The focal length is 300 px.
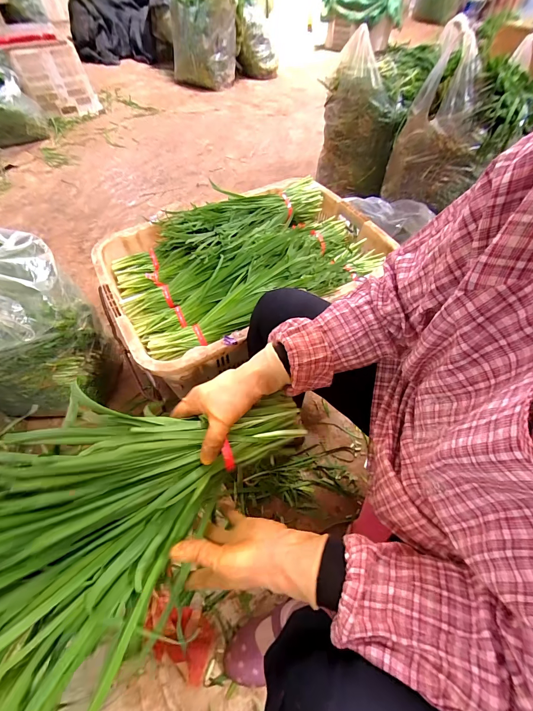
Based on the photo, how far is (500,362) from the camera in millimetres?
239

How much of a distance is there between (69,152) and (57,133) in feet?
0.848

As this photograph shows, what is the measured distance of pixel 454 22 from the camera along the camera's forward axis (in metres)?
1.026

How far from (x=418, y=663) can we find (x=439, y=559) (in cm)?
9.7

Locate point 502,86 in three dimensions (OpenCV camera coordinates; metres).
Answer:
(0.623, -0.707, 0.779)

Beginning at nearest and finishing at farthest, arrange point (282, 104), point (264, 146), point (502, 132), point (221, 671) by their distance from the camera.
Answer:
point (221, 671), point (502, 132), point (264, 146), point (282, 104)

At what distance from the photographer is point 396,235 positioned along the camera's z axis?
3.522 ft

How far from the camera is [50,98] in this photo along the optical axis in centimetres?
180.8

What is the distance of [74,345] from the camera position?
2.314ft

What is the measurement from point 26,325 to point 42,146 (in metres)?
1.774

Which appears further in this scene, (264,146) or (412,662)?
(264,146)

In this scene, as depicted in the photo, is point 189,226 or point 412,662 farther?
point 189,226

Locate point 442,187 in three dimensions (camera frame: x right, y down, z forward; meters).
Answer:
(0.566, -0.540, 0.950)

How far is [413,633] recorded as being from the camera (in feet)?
0.872

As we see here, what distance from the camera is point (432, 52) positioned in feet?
3.351

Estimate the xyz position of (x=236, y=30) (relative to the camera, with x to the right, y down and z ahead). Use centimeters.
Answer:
(-19.7, -213.0, 194.1)

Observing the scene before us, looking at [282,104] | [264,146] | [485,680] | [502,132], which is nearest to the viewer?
[485,680]

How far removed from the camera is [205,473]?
14.53 inches

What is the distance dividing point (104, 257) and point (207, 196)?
39.12 inches

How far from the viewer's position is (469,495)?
0.249 meters

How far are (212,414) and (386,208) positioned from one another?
101.4cm

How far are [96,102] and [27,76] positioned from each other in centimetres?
38.7

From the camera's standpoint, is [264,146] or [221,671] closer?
[221,671]
